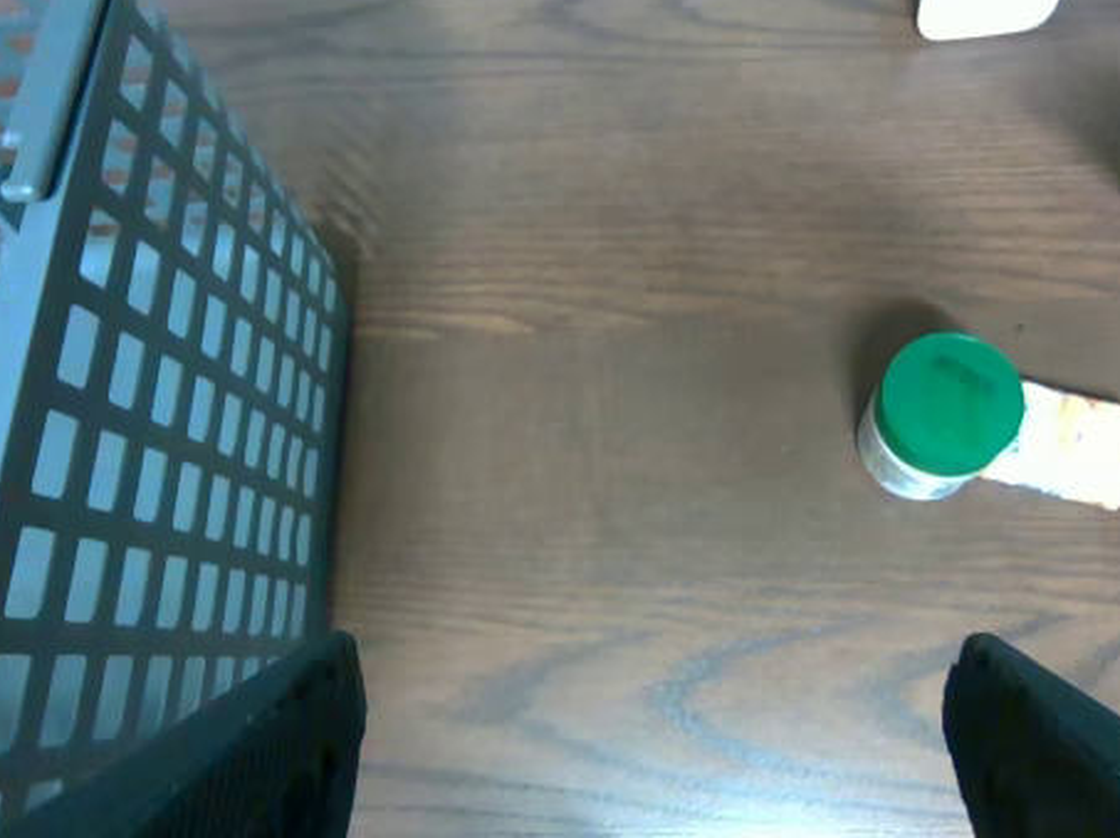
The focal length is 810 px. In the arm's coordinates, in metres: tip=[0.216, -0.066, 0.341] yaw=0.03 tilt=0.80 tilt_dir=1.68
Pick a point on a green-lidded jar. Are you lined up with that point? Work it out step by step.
Green-lidded jar: at (943, 421)
Where the gripper would land, going straight down: (699, 681)
Gap right in the picture ≈ 0.114 m
Gap up in the picture ≈ 0.113 m
Picture right, in the arm's axes = (cos(yaw), sin(yaw)) = (cos(0.03), sin(0.03)) = (1.000, 0.030)
Picture up, in the arm's axes = (-sin(yaw), cos(yaw)) = (-0.030, 1.000)
Move = gap right × picture right + gap up × picture up = 0.114 × (1.000, 0.030) + 0.113 × (-0.030, 1.000) = (0.111, 0.116) m
Goal = tip + move = (0.216, -0.066) + (0.111, 0.116) = (0.327, 0.050) m
Distance to move = √(0.111² + 0.116²) = 0.161 m
Lined up (within 0.02 m)? 0.161 ≥ 0.02, so no
